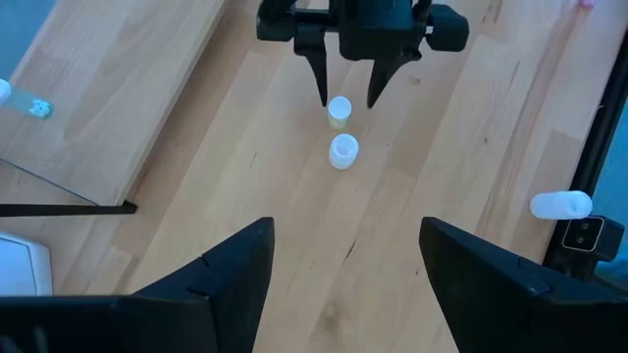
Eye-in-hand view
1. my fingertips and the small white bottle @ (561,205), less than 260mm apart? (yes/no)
No
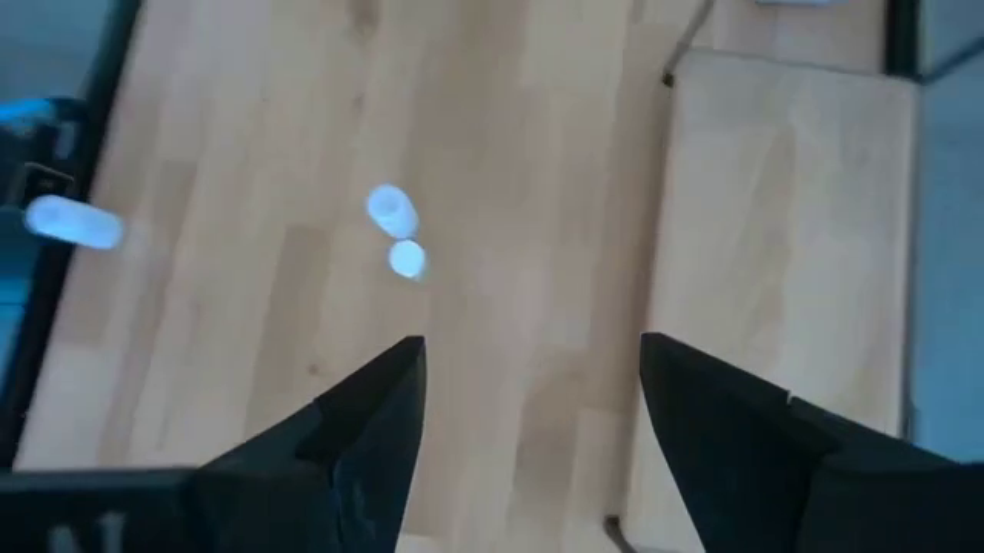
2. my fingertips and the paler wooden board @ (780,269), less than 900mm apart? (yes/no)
Yes
